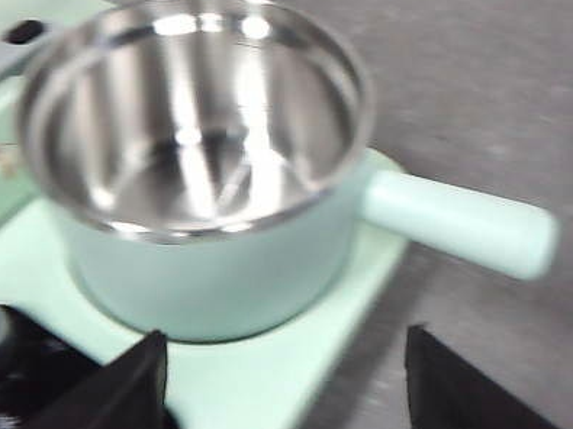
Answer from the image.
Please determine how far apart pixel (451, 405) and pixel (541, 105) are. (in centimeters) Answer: approx. 44.8 centimeters
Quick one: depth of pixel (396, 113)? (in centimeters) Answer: approx. 48.8 centimeters
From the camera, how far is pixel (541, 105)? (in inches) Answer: approx. 19.5 inches
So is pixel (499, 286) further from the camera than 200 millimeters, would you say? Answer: yes
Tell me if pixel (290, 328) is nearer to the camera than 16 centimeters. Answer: no
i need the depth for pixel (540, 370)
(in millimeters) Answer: approx. 360 millimeters
